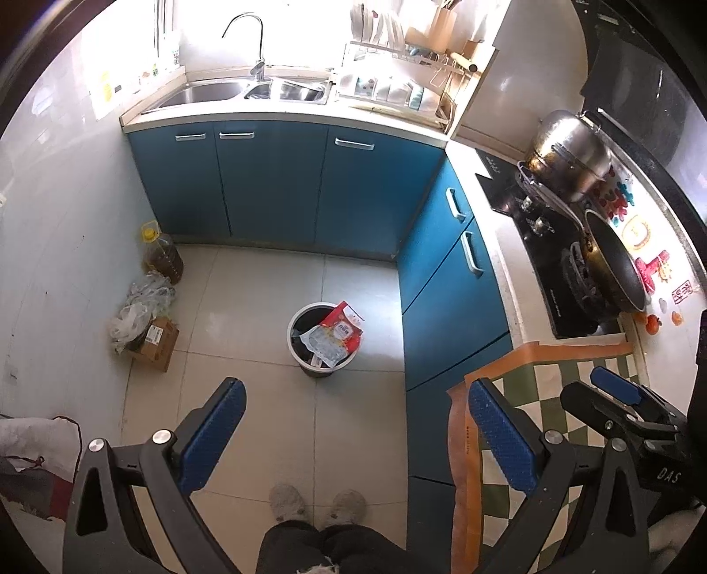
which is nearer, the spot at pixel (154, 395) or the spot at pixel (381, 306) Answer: The spot at pixel (154, 395).
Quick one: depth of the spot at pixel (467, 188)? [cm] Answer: 66.2cm.
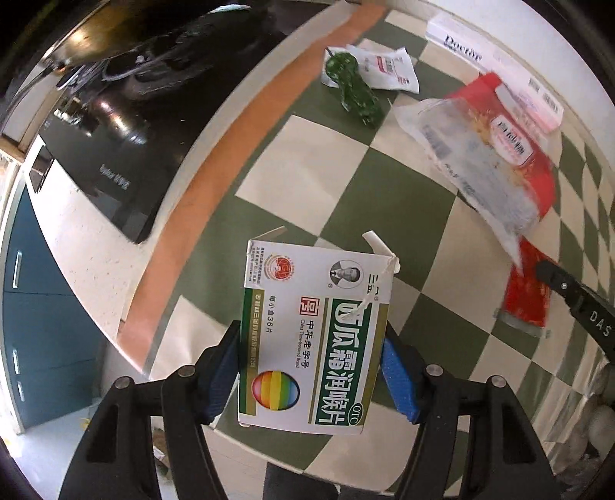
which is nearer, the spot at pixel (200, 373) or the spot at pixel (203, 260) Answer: The spot at pixel (200, 373).
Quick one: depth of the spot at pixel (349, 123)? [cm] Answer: 14.8cm.
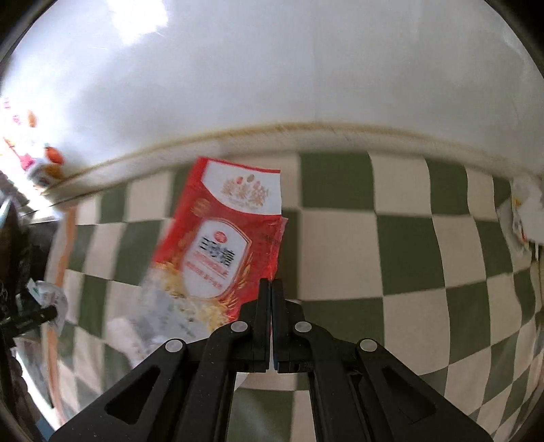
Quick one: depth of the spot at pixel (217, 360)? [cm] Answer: 5.7cm.
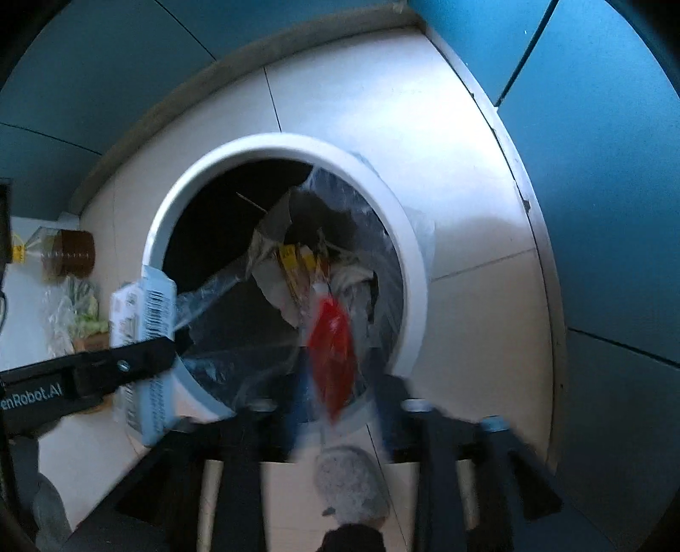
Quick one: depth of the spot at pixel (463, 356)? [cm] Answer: 40.5cm.
